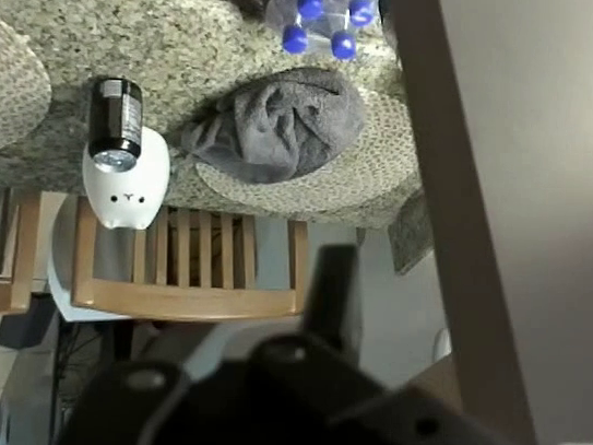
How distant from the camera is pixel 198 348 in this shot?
2866 millimetres

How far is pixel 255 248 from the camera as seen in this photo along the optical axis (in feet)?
5.877

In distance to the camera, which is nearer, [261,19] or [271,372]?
[271,372]

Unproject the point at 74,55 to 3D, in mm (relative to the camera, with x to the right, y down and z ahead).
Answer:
(-283, -218, 1099)

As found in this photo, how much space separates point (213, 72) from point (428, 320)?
0.611m

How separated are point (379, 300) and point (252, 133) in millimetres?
614

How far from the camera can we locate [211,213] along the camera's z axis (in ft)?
5.850

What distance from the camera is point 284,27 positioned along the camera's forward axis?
3.312ft

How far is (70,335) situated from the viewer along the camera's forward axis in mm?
2354

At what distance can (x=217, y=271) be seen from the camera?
5.724 ft

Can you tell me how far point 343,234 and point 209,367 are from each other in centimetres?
109.1

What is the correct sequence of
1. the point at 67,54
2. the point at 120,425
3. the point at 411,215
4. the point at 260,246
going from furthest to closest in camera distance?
1. the point at 260,246
2. the point at 411,215
3. the point at 67,54
4. the point at 120,425

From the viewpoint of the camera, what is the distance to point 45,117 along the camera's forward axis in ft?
3.986

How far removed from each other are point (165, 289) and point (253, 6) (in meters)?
0.755

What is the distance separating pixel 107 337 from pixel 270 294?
60.03 inches

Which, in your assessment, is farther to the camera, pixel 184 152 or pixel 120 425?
pixel 184 152

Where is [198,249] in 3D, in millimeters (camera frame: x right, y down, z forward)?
(-201, 57, 1748)

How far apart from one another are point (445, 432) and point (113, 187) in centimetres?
111.4

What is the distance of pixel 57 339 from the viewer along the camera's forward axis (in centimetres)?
238.9

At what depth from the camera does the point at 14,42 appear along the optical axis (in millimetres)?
1065

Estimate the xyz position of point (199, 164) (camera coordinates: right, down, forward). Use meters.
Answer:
(-0.154, -0.095, 1.348)

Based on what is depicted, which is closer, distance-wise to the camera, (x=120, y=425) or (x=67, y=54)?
(x=120, y=425)

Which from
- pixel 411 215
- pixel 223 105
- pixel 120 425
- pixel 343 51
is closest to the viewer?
pixel 120 425
